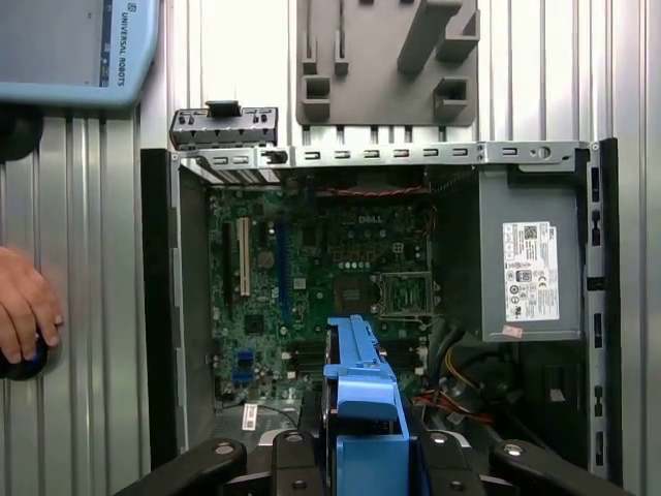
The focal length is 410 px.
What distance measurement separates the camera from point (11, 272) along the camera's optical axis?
444 mm

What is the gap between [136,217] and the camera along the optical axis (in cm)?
47.8

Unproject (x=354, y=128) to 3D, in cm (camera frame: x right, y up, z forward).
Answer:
(2.8, 14.6, 47.7)

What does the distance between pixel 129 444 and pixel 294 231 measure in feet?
1.055

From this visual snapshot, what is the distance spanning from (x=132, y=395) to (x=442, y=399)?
0.356m

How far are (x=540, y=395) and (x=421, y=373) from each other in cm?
12.3

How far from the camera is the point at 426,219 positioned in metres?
0.460

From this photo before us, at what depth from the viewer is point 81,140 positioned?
477mm

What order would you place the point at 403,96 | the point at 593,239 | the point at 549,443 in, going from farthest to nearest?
the point at 403,96, the point at 549,443, the point at 593,239

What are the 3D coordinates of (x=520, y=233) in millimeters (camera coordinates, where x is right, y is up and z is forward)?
(149, 16, 320)

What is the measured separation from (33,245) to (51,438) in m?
0.230

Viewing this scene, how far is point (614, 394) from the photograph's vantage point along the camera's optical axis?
1.014ft

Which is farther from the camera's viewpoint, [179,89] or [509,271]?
[179,89]

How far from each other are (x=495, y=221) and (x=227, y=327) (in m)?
0.303

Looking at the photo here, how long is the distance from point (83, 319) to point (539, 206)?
1.634ft

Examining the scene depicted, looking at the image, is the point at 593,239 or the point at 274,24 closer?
the point at 593,239

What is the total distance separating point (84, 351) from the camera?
1.573ft

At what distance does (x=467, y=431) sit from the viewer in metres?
0.442

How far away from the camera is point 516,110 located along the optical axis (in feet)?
1.576

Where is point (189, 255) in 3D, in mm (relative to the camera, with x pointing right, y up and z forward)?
(-121, -2, 349)

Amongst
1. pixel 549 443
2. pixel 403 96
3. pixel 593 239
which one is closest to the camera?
pixel 593 239

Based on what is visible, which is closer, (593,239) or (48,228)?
(593,239)

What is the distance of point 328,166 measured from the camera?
30.4 centimetres
